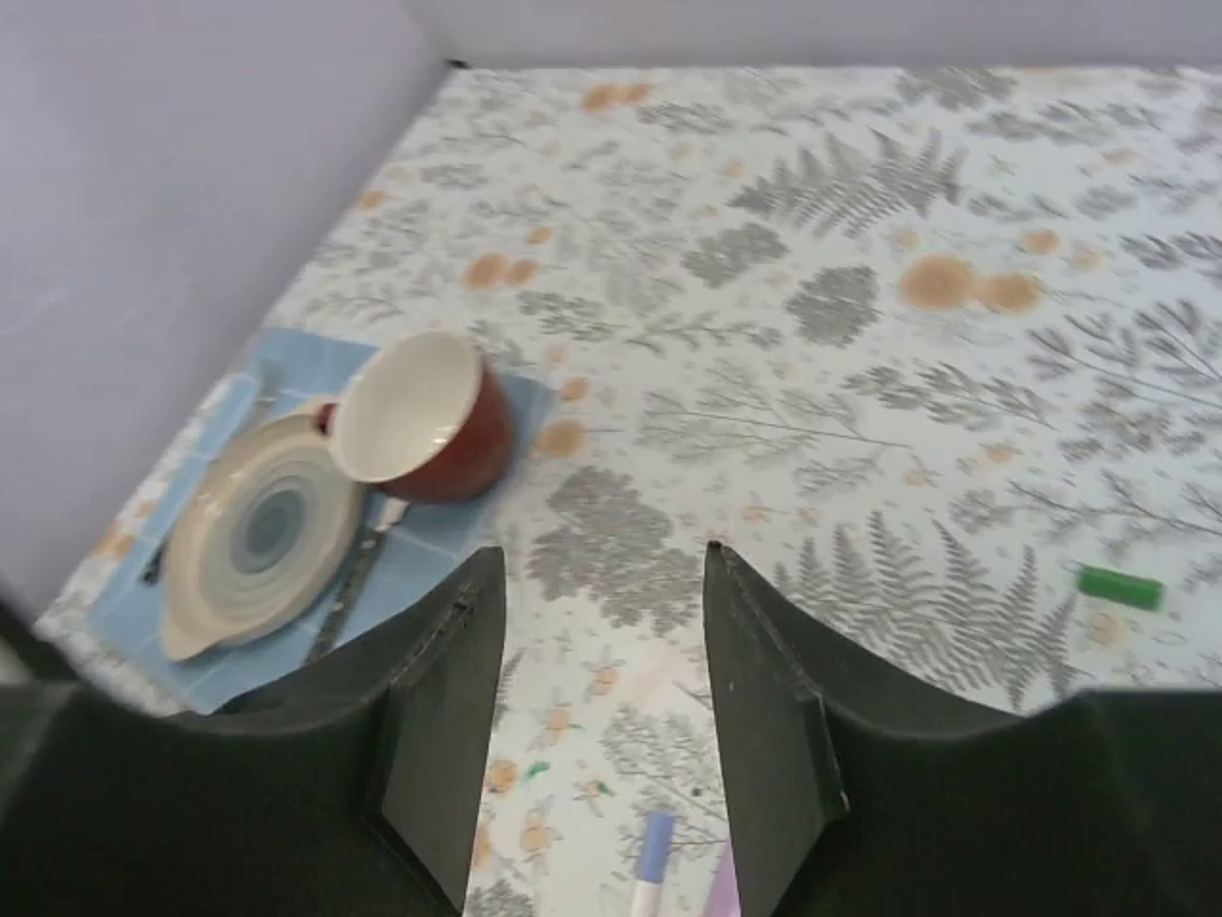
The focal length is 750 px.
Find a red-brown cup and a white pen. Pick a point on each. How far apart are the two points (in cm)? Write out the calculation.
Red-brown cup: pixel (417, 428), depth ≈ 51.5 cm
White pen: pixel (659, 826), depth ≈ 36.0 cm
Gap across the image ≈ 25.4 cm
Depth gap = 51.5 - 36.0 = 15.5 cm
Total distance = sqrt(gap across the image^2 + depth gap^2) = sqrt(25.4^2 + 15.5^2) = 29.8 cm
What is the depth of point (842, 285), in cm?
46.8
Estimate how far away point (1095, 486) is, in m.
0.352
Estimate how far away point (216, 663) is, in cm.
53.4
